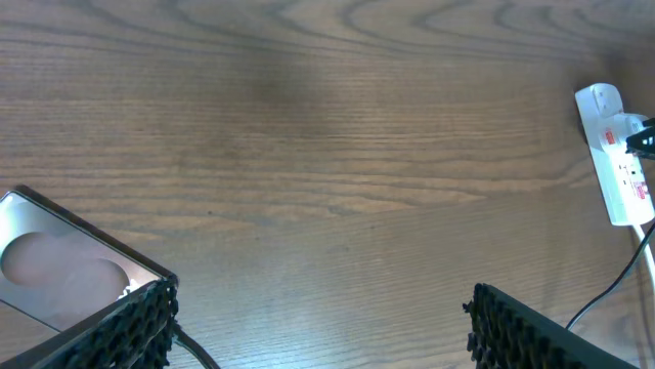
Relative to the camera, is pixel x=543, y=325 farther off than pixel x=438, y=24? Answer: nope
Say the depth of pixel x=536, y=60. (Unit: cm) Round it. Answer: Roughly 51 cm.
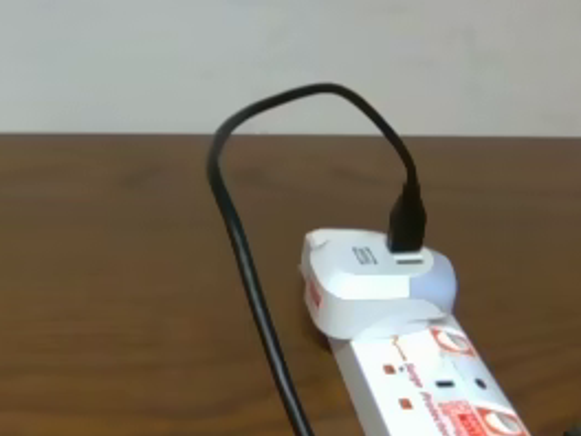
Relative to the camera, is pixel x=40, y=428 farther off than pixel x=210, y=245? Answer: nope
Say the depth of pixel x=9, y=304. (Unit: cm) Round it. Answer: Roughly 38 cm.
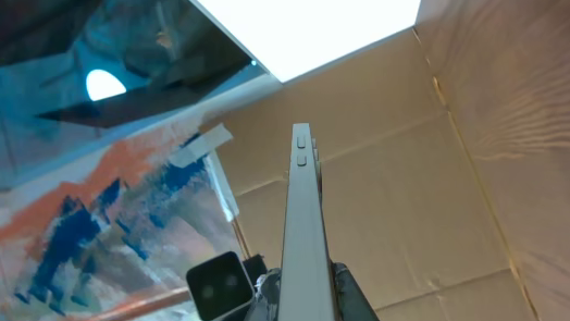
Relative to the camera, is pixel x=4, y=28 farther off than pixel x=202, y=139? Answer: nope
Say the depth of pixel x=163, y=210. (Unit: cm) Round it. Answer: Roughly 99 cm.
